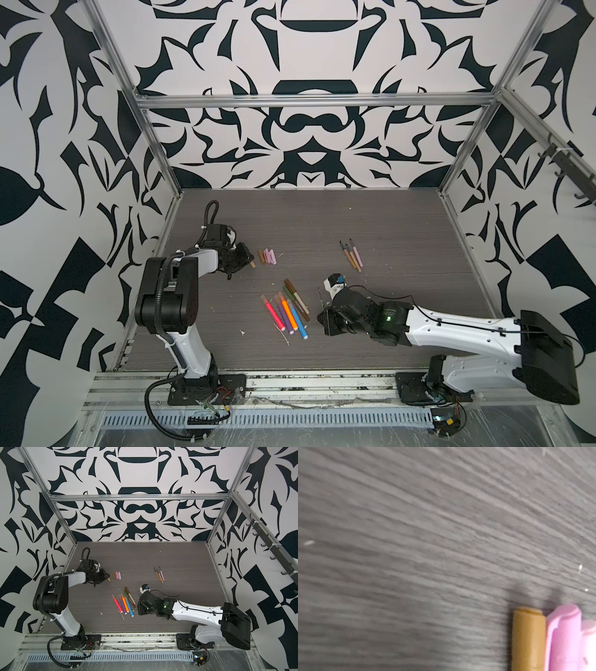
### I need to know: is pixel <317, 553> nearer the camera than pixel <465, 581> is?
yes

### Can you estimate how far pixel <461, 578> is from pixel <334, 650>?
about 1.8 inches

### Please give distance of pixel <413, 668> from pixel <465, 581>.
about 1.3 inches

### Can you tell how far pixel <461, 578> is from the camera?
about 4.1 inches

